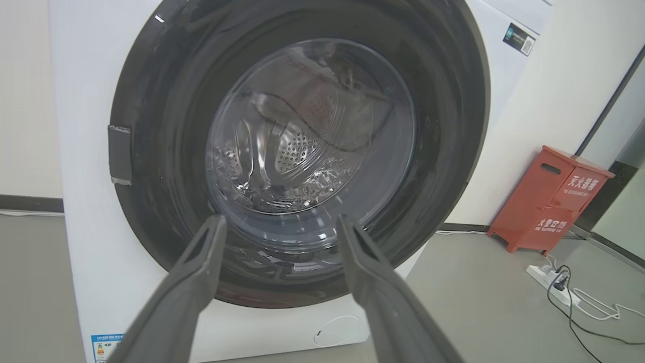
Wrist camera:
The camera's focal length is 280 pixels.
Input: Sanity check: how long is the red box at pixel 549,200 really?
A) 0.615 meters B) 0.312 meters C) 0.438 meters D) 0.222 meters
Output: C
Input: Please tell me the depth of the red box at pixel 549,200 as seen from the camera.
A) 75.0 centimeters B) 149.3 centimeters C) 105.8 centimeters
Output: C
